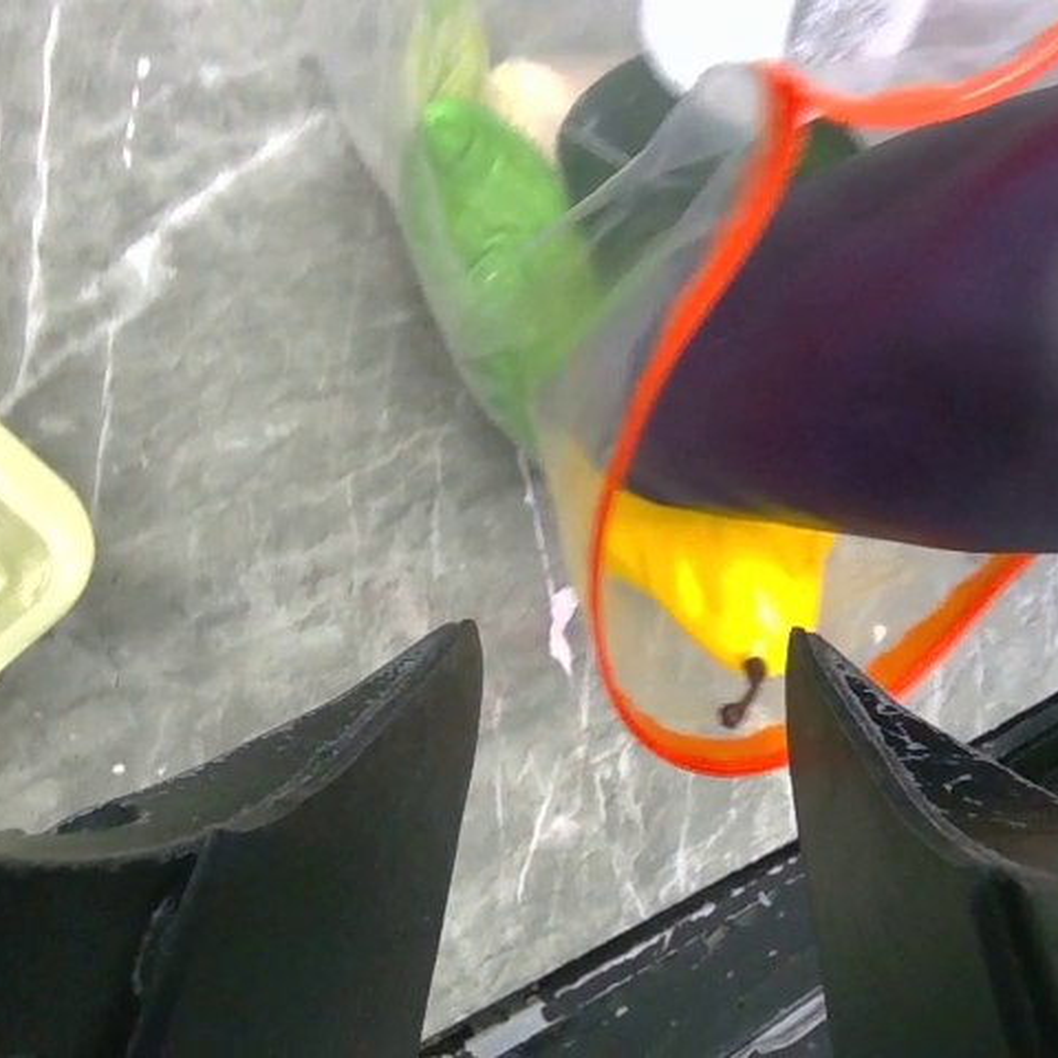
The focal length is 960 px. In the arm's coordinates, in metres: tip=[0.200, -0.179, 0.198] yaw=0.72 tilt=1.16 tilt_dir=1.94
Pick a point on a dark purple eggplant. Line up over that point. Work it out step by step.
Dark purple eggplant: pixel (1054, 342)
Where the gripper would land: (276, 657)
Offset right in the image ≈ 0.025 m
Offset up in the image ≈ 0.041 m
Image right, in the arm's axes = (cos(yaw), sin(yaw)) = (cos(0.72), sin(0.72)) = (0.752, 0.659)
Image up, in the arm's axes = (-sin(yaw), cos(yaw)) = (-0.659, 0.752)
Move = offset right × image right + offset up × image up = 0.025 × (0.752, 0.659) + 0.041 × (-0.659, 0.752) = (-0.008, 0.047) m
New position = tip + move = (0.200, -0.179) + (-0.008, 0.047) = (0.192, -0.132) m
Distance to move = √((-0.008)² + 0.047²) = 0.048 m
Lined up already (within 0.02 m)? 0.048 ≥ 0.02, so no
